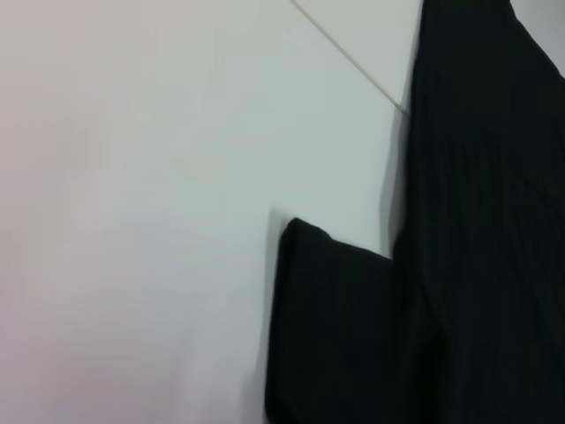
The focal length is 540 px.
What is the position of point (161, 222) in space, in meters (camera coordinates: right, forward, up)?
(-0.042, 0.196, -0.002)

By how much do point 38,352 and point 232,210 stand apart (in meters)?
0.09

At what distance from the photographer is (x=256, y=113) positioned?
0.25m

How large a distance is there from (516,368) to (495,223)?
102 millimetres

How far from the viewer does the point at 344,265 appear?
0.25 meters

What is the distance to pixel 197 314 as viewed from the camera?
0.628ft

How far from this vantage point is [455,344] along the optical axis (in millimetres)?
278

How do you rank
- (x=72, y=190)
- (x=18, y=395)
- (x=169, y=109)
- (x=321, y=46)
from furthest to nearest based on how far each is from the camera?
(x=321, y=46)
(x=169, y=109)
(x=72, y=190)
(x=18, y=395)

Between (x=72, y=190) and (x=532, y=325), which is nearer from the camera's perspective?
(x=72, y=190)

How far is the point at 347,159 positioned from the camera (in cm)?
29.0

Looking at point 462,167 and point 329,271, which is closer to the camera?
point 329,271

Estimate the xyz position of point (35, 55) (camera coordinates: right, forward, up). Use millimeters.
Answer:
(-83, 187, 55)

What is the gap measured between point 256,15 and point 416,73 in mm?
147

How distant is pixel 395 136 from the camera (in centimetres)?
33.4

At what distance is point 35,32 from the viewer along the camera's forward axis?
0.627 feet

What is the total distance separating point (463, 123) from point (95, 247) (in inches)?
12.24

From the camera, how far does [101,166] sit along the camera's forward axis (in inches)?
7.39

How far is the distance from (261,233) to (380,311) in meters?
0.07

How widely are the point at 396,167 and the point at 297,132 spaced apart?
8.1 cm

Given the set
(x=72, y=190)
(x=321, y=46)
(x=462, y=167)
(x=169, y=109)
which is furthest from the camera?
(x=462, y=167)

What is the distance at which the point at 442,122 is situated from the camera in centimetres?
38.0

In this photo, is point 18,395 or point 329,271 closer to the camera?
point 18,395

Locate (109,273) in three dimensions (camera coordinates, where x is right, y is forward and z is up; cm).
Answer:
(-5.4, 17.5, -1.9)
